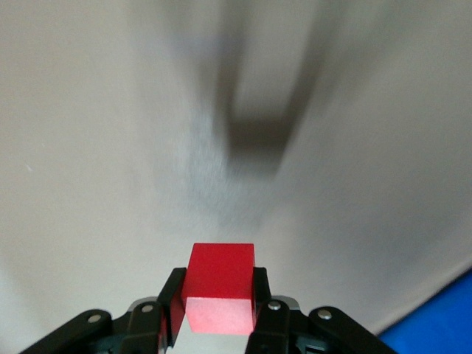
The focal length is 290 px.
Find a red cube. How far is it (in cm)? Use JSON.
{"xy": [217, 291], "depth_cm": 13.6}
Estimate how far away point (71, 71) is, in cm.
17.1
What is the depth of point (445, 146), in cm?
18.9
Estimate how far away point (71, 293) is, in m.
0.348
